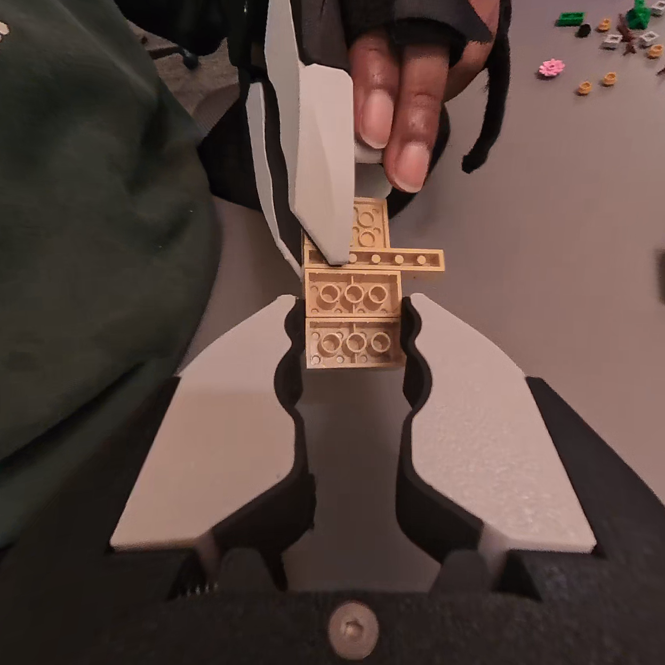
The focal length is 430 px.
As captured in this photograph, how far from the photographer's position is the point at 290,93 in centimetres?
12.8

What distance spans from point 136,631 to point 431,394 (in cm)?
6.1

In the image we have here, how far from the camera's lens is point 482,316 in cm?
21.7

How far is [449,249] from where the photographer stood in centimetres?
24.3

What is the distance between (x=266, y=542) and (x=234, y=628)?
0.022 m

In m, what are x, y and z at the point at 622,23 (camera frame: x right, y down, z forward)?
(0.193, -0.205, 0.271)

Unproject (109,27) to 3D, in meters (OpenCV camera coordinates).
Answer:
(-0.138, -0.191, 0.274)

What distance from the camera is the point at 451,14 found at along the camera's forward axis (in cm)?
12.9

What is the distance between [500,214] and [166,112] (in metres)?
0.245

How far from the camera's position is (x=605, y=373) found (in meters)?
0.186

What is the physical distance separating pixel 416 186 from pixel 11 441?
0.711ft

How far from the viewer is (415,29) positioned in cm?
12.9

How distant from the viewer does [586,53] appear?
10.95 inches

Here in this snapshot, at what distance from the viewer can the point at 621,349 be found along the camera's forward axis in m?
0.189

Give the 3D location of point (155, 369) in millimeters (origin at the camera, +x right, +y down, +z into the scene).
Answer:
(-101, 21, 256)

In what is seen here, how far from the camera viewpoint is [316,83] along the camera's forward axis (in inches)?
4.80
